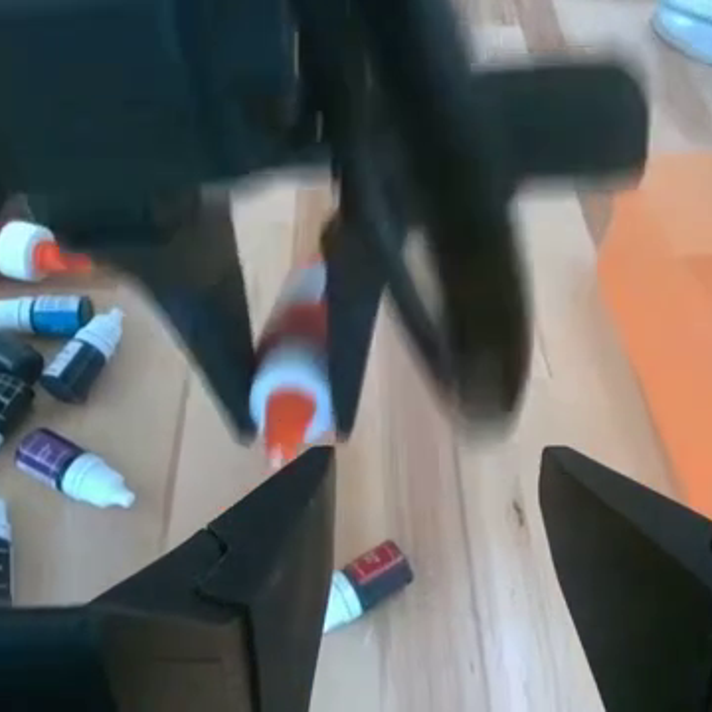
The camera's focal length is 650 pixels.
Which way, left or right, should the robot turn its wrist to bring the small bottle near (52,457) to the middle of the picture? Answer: left
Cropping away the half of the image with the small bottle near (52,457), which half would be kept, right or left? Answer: right
